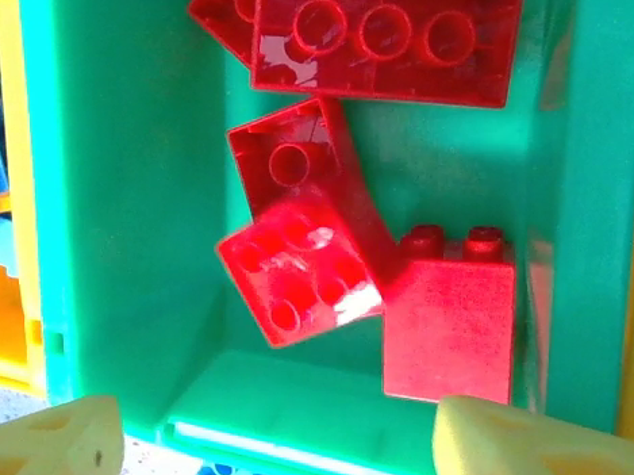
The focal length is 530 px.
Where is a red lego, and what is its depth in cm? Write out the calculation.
Pixel: (346, 26)
Edges: (255, 17), (513, 44)
Size in the image = √((513 − 255)² + (44 − 17)²) = 259 px
Actual size ≈ 6.3 cm
Distance from the camera = focal length × actual size ÷ size in the image = 530 × 6.3 ÷ 259 = 12.9 cm
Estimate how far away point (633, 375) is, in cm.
7.8
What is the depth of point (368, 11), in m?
0.124
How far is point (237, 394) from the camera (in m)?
0.171
